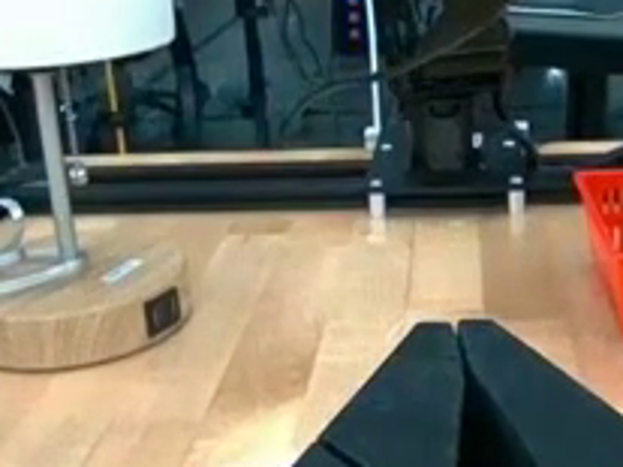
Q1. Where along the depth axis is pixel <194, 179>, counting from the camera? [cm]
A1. 83.9

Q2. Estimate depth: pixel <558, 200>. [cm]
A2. 76.0

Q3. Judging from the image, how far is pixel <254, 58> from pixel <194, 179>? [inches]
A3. 79.8

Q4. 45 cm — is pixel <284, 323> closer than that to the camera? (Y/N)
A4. N

